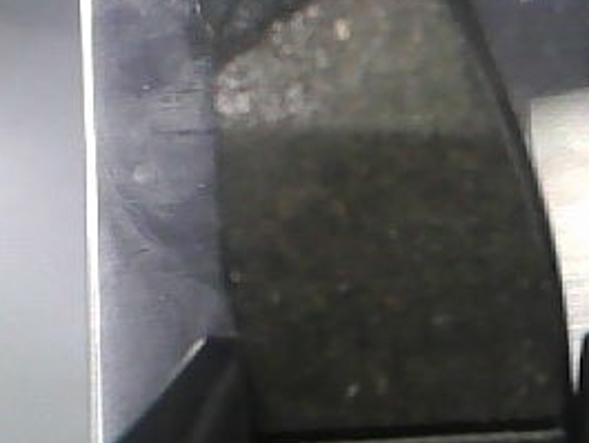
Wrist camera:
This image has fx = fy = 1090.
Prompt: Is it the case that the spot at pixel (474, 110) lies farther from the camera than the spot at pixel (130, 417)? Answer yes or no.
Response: No.

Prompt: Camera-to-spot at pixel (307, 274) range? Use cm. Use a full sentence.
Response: The depth of the spot at pixel (307, 274) is 11.9cm.

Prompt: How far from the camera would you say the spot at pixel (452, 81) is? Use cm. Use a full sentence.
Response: Seen from the camera, the spot at pixel (452, 81) lies at a depth of 11.2cm.

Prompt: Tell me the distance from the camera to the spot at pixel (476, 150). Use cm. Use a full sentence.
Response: Seen from the camera, the spot at pixel (476, 150) lies at a depth of 11.3cm.

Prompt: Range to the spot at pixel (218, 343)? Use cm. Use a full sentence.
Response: In this image, the depth of the spot at pixel (218, 343) is roughly 11.6cm.

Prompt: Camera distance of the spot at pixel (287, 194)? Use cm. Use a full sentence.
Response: The distance from the camera to the spot at pixel (287, 194) comes out to 11.8cm.

